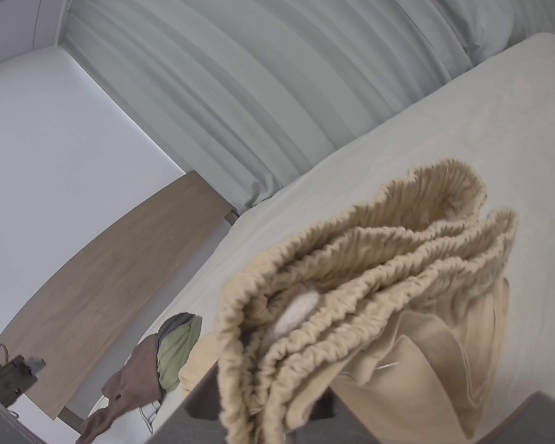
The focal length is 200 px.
- range to the surface at [101, 174] (meters): 0.89
- Distance (the surface at [101, 174], the surface at [133, 268]) (meters): 0.61
- depth of the surface at [349, 72] (meters): 0.71
